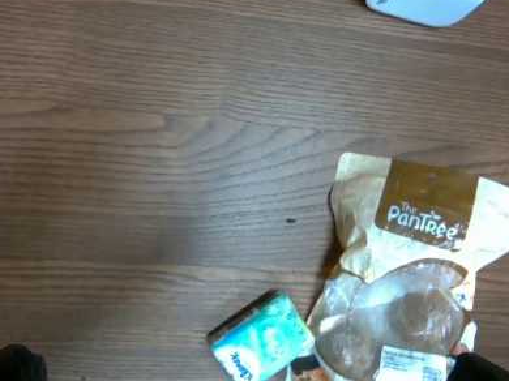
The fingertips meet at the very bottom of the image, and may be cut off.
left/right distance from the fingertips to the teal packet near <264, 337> Right: 0.018 metres
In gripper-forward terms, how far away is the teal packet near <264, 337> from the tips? 0.197 metres
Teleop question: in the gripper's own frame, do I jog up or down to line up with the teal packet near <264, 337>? Down
